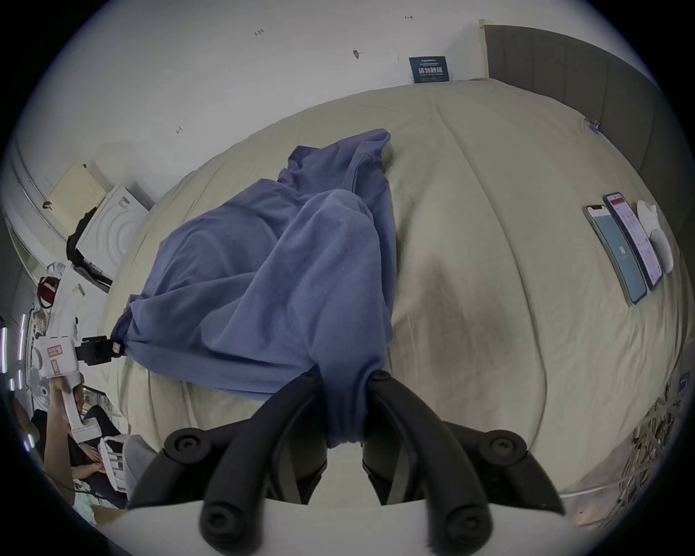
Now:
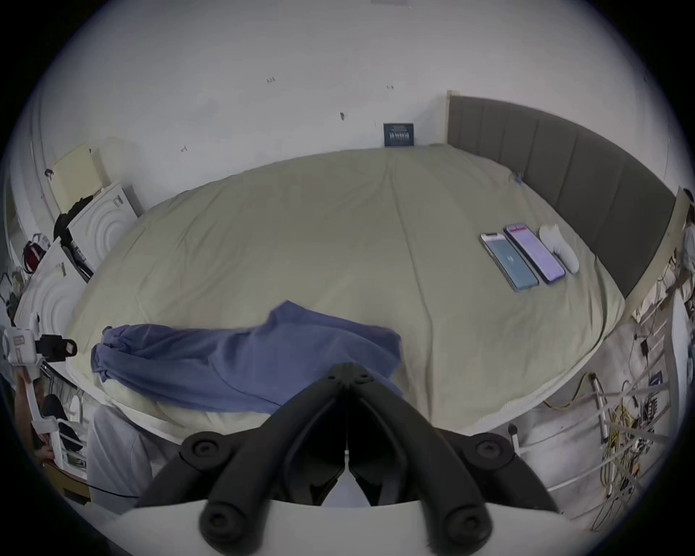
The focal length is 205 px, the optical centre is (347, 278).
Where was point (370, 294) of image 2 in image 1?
[456, 334]
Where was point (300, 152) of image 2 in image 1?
[313, 101]
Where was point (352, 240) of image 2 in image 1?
[408, 214]
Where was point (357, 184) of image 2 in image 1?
[395, 123]
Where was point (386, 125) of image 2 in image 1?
[412, 59]
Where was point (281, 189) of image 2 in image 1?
[290, 146]
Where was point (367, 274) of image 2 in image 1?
[447, 287]
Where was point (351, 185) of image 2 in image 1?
[386, 126]
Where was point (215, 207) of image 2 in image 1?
[214, 185]
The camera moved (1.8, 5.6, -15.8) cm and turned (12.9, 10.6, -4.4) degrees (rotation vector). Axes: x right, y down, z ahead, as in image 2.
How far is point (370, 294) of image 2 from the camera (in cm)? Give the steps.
Match in image 1: (456, 334)
Lens distortion: too large to triangulate
Depth ≈ 29.6 cm
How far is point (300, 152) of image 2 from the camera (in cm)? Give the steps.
Match in image 1: (313, 101)
Lens distortion: too large to triangulate
Depth ≈ 99.4 cm
